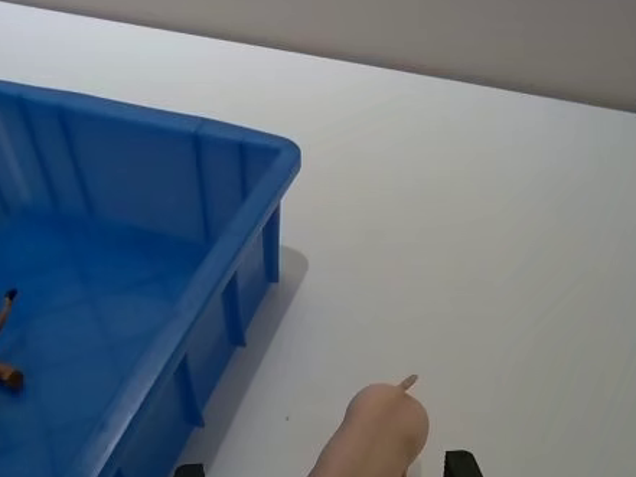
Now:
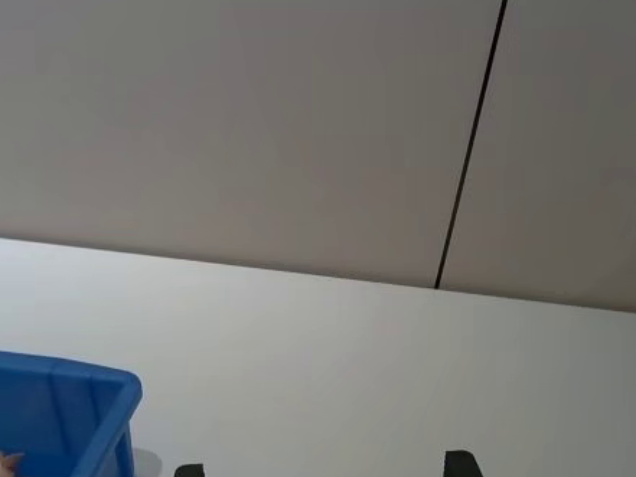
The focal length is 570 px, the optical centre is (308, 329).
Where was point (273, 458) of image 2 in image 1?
[435, 274]
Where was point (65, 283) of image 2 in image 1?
[204, 73]
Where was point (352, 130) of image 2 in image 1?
out of view
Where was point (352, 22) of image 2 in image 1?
out of view
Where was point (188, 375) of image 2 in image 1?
[338, 177]
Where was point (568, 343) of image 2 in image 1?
out of view
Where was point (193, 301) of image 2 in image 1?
[346, 103]
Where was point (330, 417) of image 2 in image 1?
[506, 239]
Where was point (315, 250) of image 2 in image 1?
[495, 53]
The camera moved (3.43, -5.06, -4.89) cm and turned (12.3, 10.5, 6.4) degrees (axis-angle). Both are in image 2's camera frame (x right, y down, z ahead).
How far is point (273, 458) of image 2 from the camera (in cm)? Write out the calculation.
Match in image 1: (435, 274)
Lens distortion: small
Corrected for the turn = (435, 274) rotated by (-12.3, -10.5, -6.4) degrees = (328, 389)
Shift in y = 389 - 458 = -69 px
Pixels from centre = 389 - 329 = 60 px
Depth = (focal length * move down - pixels from centre * move ahead) / shift = (570 * (-5.06) - 60 * (-4.89)) / (-69) = (-2884.2 - (-293.4)) / (-69) = -2590.8 / (-69) = 37.5 cm
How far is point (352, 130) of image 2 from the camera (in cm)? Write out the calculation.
Match in image 1: out of view, so can't triangulate
Depth: about 48.4 cm
